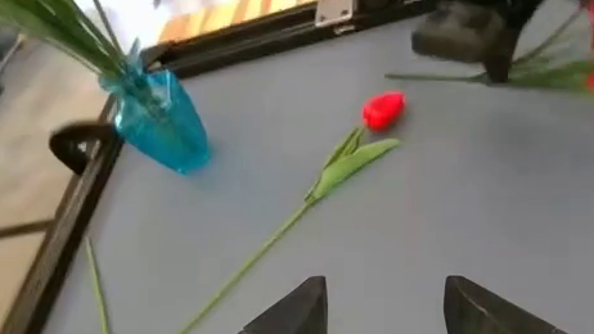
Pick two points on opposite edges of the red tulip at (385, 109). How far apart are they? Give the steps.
True span ≈ 4.4 cm
Endpoints: (364, 120), (404, 100)
Span in pixels = √((404 - 364)² + (120 - 100)²) = 45 px
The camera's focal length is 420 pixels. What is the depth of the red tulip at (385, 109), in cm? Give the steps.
Distance = focal length × true span / span in pixels = 420 × 4.4 / 45 = 41.1 cm
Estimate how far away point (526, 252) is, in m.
0.313
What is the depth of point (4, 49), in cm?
296.2
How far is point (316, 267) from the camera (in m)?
0.361
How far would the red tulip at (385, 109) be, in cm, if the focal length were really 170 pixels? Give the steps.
Distance = focal length × true span / span in pixels = 170 × 4.4 / 45 = 16.6 cm
